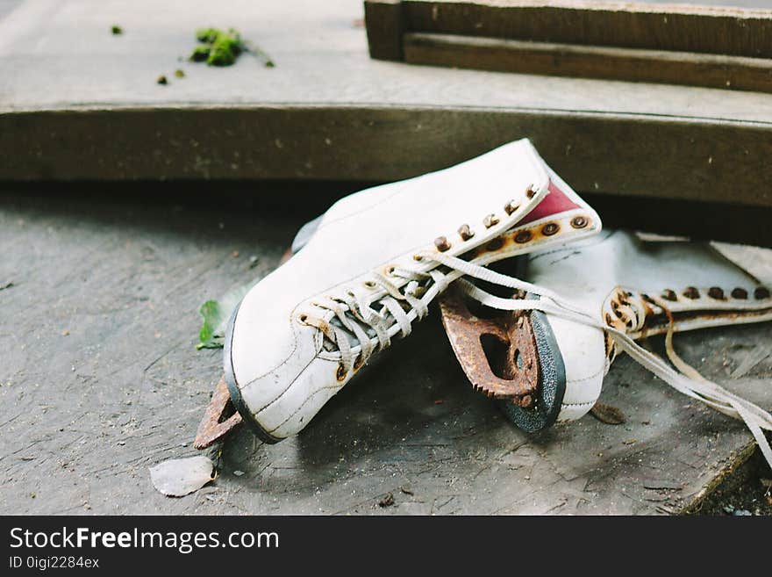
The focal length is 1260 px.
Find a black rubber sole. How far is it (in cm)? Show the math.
Position in the image: (235, 387)
Edge pixels: (228, 320), (263, 442)
Size in the image = sqrt((263 - 228)^2 + (442 - 320)^2) = 127 px
Actual size: about 8.1 cm
Depth = focal length * actual size / size in the image = 1260 * 8.1 / 127 = 80.4 cm
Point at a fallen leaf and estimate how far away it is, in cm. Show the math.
Position in the image: (182, 475)
Edge pixels: (151, 480), (213, 469)
Size in the image = sqrt((213 - 151)^2 + (480 - 469)^2) = 63 px
Actual size: about 4.2 cm
Depth = focal length * actual size / size in the image = 1260 * 4.2 / 63 = 84.0 cm
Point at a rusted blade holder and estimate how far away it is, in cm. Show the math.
Position in the image: (491, 362)
Edge pixels: (444, 294), (536, 397)
Size in the image = sqrt((536 - 444)^2 + (397 - 294)^2) = 138 px
Actual size: about 9.4 cm
Depth = focal length * actual size / size in the image = 1260 * 9.4 / 138 = 85.8 cm
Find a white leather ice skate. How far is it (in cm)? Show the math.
Position in the image: (384, 277)
Edge pixels: (229, 385), (545, 166)
Size in the image = sqrt((545 - 229)^2 + (385 - 166)^2) = 384 px
Actual size: about 26.6 cm
Depth = focal length * actual size / size in the image = 1260 * 26.6 / 384 = 87.3 cm
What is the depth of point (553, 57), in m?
1.02
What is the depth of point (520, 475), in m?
0.83
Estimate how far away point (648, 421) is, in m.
0.88
